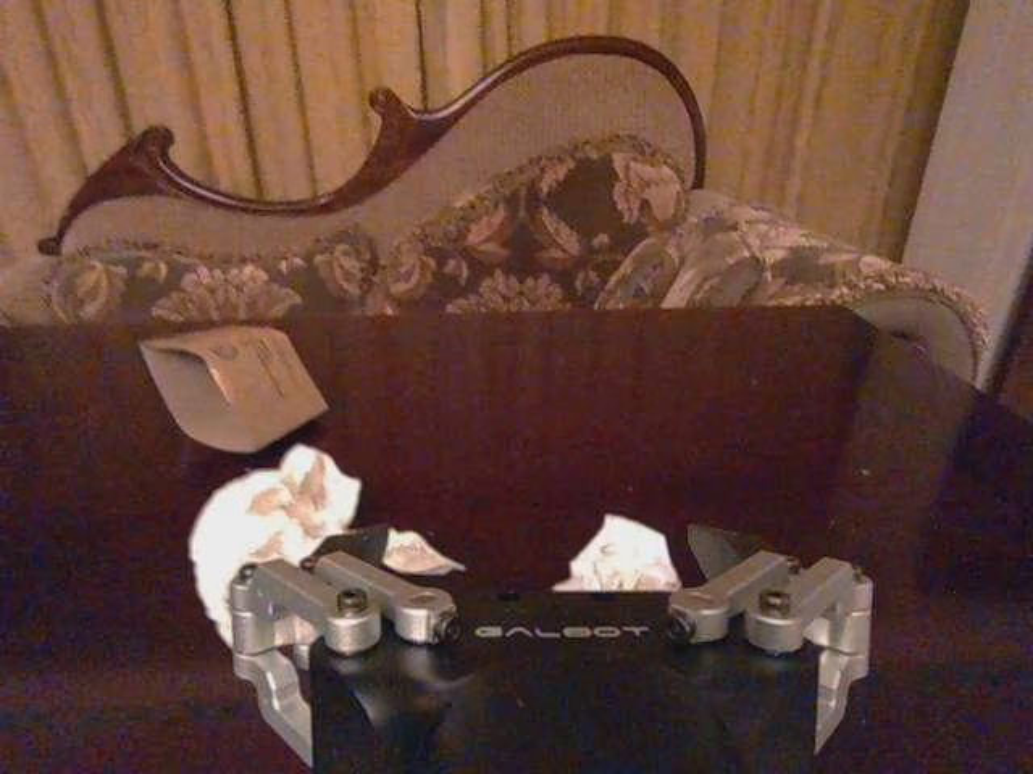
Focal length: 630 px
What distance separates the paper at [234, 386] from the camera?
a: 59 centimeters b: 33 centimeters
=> b
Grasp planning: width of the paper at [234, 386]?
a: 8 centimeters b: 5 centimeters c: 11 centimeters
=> a
